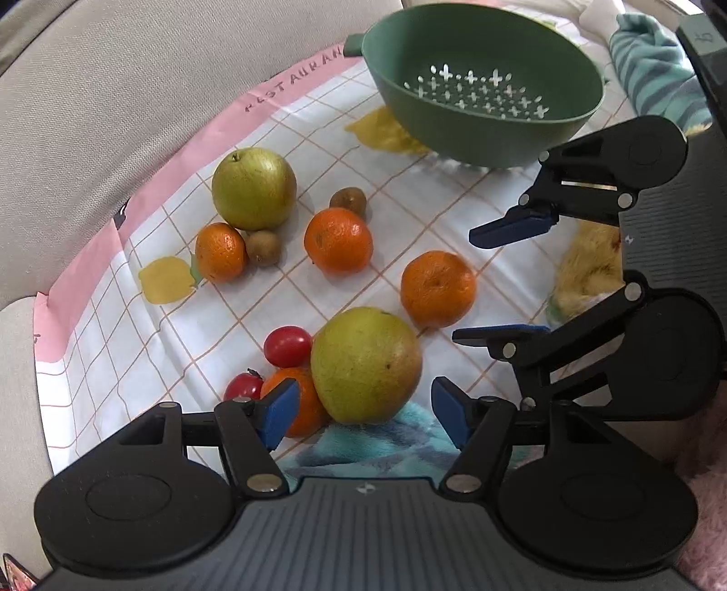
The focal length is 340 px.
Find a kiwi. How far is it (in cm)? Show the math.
Pixel: (263, 245)
Edges: (261, 230), (267, 266)
Apparent size = √((267 − 261)² + (266 − 230)²) = 36 px
Real size ≈ 2.6 cm
Depth = focal length × real size ÷ apparent size = 340 × 2.6 ÷ 36 = 24.6 cm
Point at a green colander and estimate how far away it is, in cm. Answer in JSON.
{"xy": [485, 85], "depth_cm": 28.0}
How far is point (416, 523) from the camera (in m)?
0.050
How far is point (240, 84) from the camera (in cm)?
35.4
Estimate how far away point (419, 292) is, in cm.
19.5
